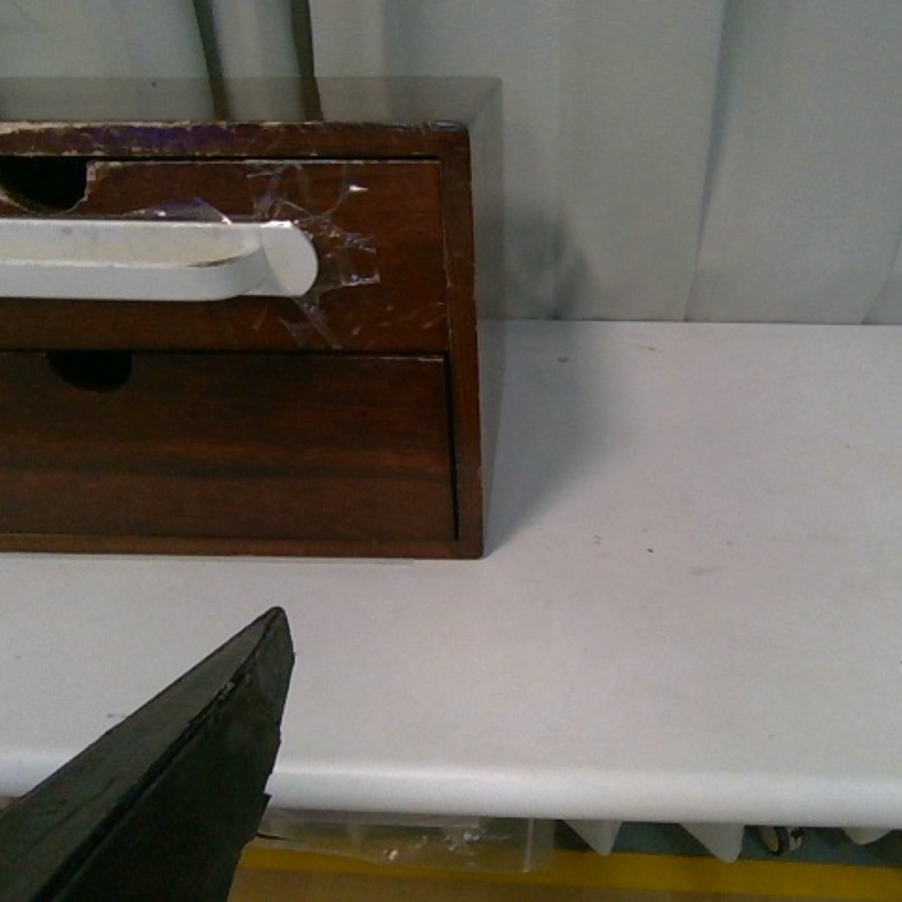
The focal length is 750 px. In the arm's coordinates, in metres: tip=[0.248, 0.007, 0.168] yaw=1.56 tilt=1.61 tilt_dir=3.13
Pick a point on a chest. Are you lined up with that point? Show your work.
Chest: at (373, 442)
Going straight down, the gripper lands: below the picture
Offset right in the picture ≈ -0.081 m
Offset up in the picture ≈ 0.238 m
Picture right, in the arm's axes = (cos(yaw), sin(yaw)) = (cos(1.56), sin(1.56)) = (0.011, 1.000)
Picture up, in the arm's axes = (-sin(yaw), cos(yaw)) = (-1.000, 0.011)
Move = offset right × picture right + offset up × picture up = -0.081 × (0.011, 1.000) + 0.238 × (-1.000, 0.011) = (-0.239, -0.078) m
Goal = tip + move = (0.248, 0.007) + (-0.239, -0.078) = (0.009, -0.071) m
Distance to move = √((-0.239)² + (-0.078)²) = 0.251 m
Lined up (within 0.02 m)? 0.251 ≥ 0.02, so no
